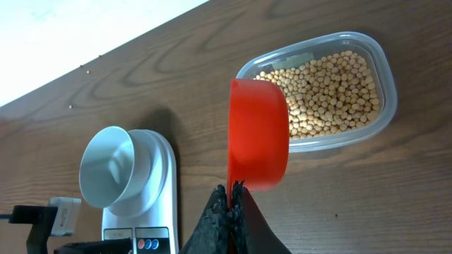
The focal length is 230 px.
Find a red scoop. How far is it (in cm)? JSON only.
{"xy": [259, 134], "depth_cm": 10.2}
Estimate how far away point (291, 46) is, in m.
0.263
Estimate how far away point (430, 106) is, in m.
0.248
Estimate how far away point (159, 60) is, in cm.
46.8
